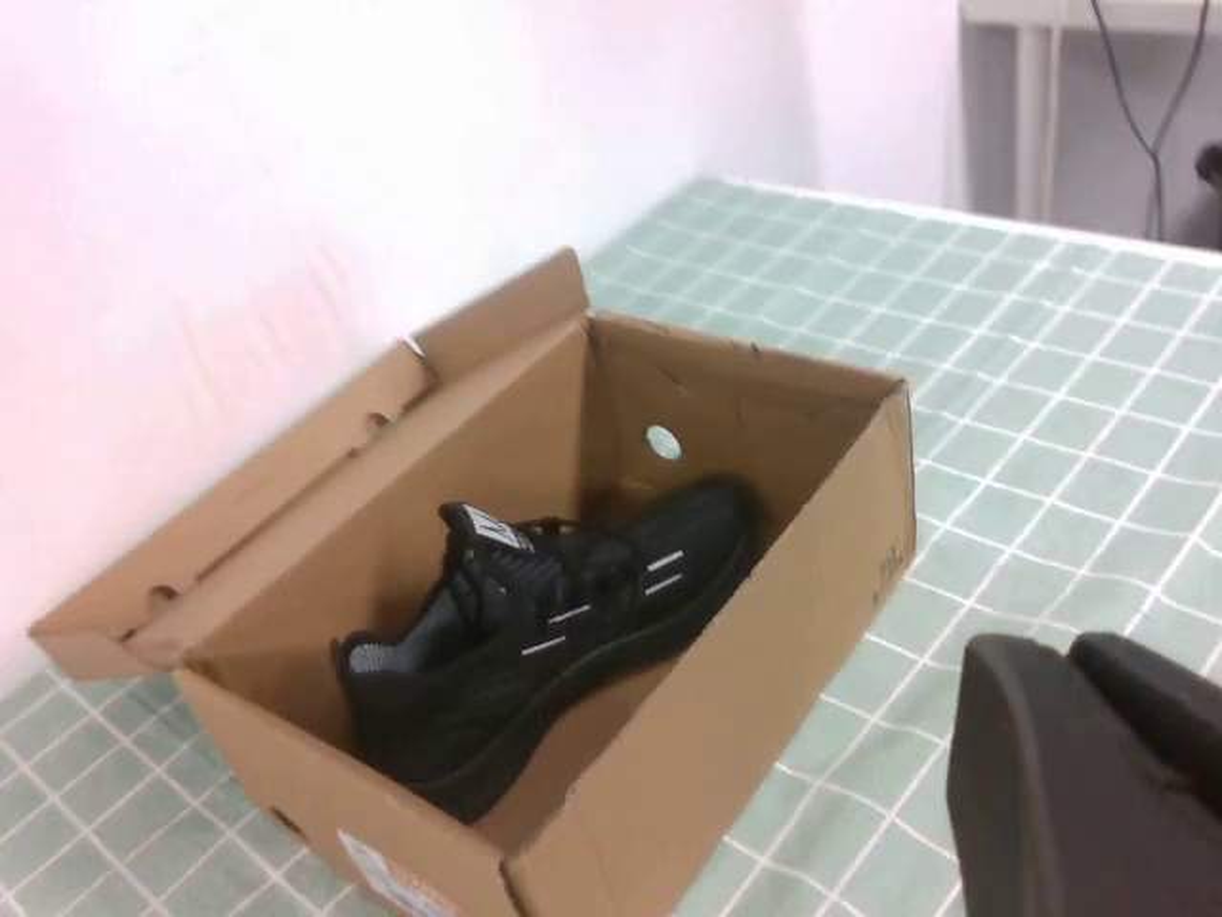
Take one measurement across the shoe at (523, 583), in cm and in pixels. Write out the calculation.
Physical size ~ 12.5 cm
Edges: (457, 503), (605, 681)
Size in the image = sqrt((605 - 457)**2 + (681 - 503)**2) = 231 px
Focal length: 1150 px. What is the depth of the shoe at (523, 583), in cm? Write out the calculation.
Distance = focal length * physical size / size in the image = 1150 * 12.5 / 231 = 62.2 cm
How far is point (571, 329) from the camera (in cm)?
68.7
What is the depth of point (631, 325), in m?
0.68
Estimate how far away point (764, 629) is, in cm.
51.5
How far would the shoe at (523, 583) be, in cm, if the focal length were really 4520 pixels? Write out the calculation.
Distance = focal length * physical size / size in the image = 4520 * 12.5 / 231 = 244.6 cm
